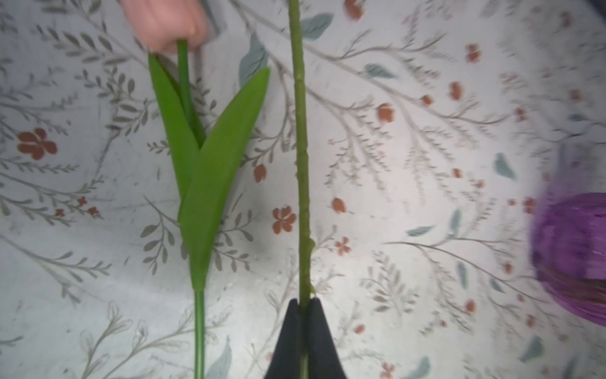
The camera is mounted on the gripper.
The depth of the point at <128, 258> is 112 mm.
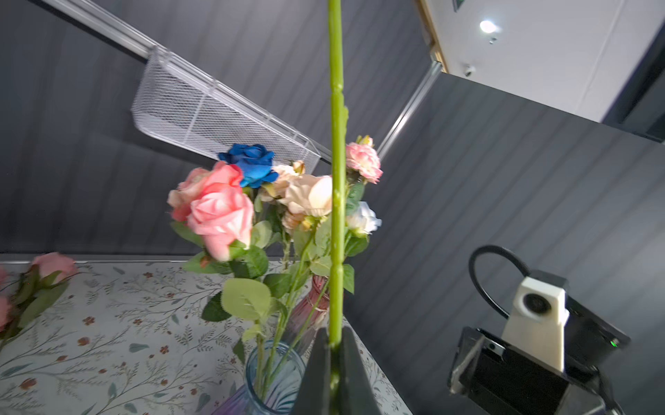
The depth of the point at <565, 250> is 617 mm.
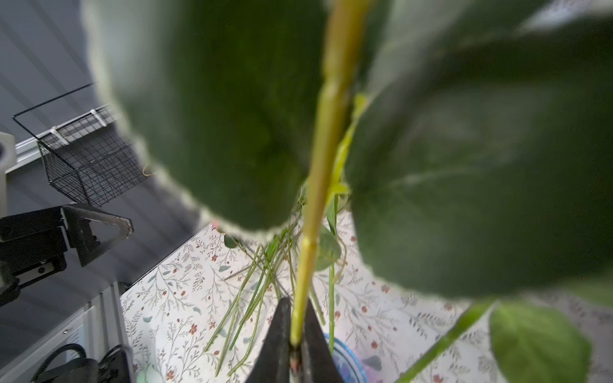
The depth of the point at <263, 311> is 468 mm.
